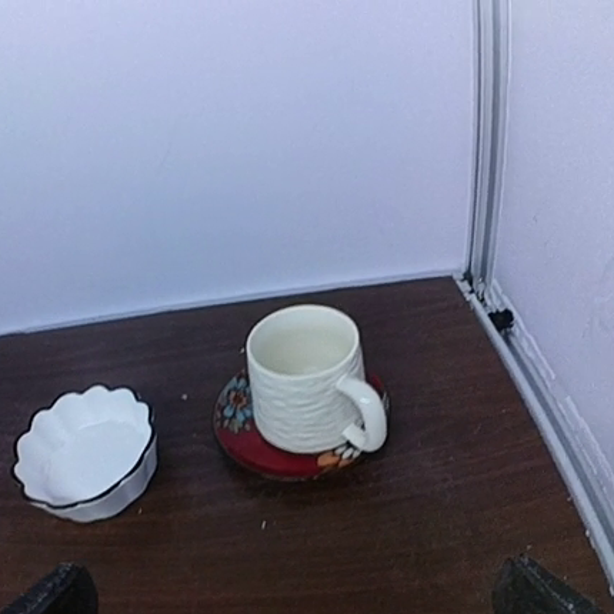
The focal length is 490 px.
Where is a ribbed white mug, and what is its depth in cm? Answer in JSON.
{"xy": [314, 404], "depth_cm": 36.5}
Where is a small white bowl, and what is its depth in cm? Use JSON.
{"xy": [86, 456], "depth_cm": 41.8}
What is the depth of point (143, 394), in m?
0.49
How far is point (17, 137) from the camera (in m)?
0.49
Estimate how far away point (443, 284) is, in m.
0.59
